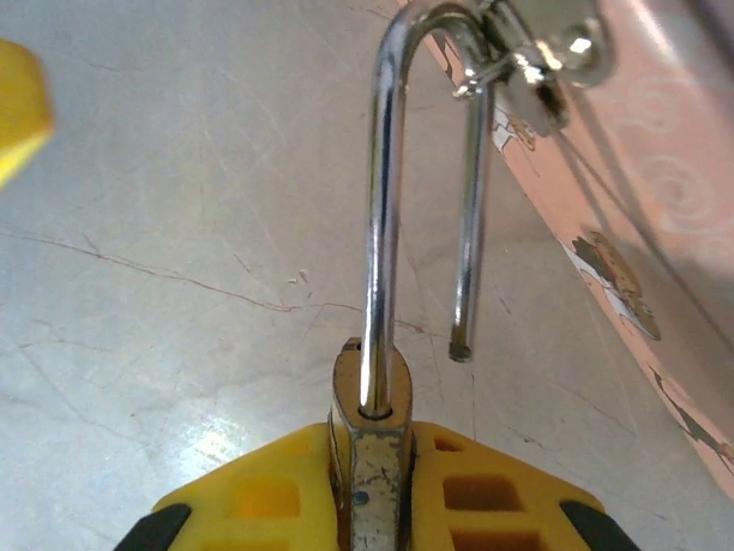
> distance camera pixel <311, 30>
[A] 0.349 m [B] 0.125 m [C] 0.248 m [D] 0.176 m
[B] 0.125 m
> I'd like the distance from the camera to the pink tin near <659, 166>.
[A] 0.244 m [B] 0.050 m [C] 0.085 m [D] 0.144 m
[B] 0.050 m
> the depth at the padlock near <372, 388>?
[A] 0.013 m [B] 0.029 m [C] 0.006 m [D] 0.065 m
[D] 0.065 m
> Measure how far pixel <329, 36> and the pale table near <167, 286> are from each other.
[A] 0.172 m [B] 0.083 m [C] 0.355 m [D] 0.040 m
[B] 0.083 m
